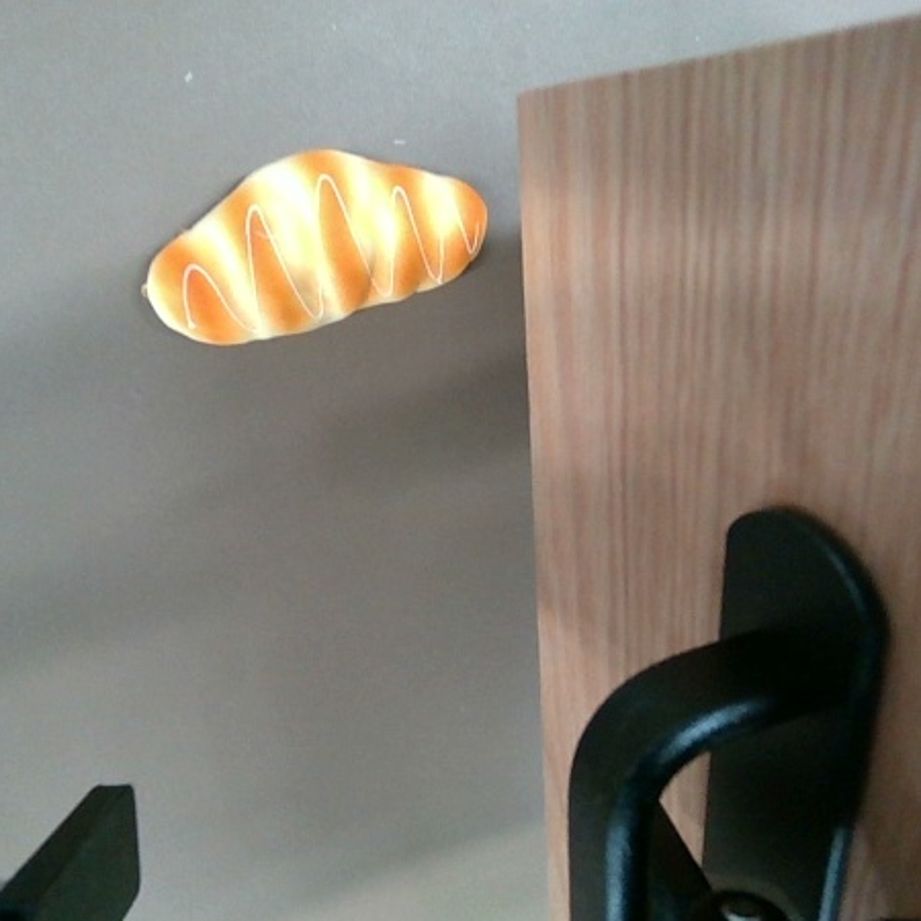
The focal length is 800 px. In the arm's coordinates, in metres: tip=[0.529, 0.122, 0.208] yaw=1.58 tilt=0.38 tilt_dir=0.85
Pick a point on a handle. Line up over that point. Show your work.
Handle: pixel (786, 676)
Spot straight below the gripper: (257, 440)
Offset right in the picture: about 0.057 m
Offset up in the picture: about 0.039 m (as if seen from straight overhead; perspective puts the point's pixel below the landing spot)
Picture right, in the arm's axes = (cos(yaw), sin(yaw)) = (cos(1.58), sin(1.58)) = (-0.009, 1.000)
Picture up, in the arm's axes = (-sin(yaw), cos(yaw)) = (-1.000, -0.009)
Move = offset right * picture right + offset up * picture up = 0.057 * (-0.009, 1.000) + 0.039 * (-1.000, -0.009) = (-0.040, 0.057) m
Goal = tip + move = (0.529, 0.122) + (-0.040, 0.057) = (0.489, 0.179) m
Distance to move = sqrt((-0.040)^2 + 0.057^2) = 0.070 m
Lined up to begin with (within 0.02 m)? 0.070 >= 0.02, so no
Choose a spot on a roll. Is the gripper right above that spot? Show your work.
Roll: pixel (316, 246)
Spot straight below the gripper: (257, 440)
Offset right in the picture: about 0.025 m
Offset up in the picture: about 0.083 m
Picture right, in the arm's axes = (cos(yaw), sin(yaw)) = (cos(1.58), sin(1.58)) = (-0.009, 1.000)
Picture up, in the arm's axes = (-sin(yaw), cos(yaw)) = (-1.000, -0.009)
Move = offset right * picture right + offset up * picture up = 0.025 * (-0.009, 1.000) + 0.083 * (-1.000, -0.009) = (-0.083, 0.024) m
Goal = tip + move = (0.529, 0.122) + (-0.083, 0.024) = (0.446, 0.146) m
Distance to move = sqrt((-0.083)^2 + 0.024^2) = 0.086 m
Lined up (within 0.02 m)? 0.086 >= 0.02, so no
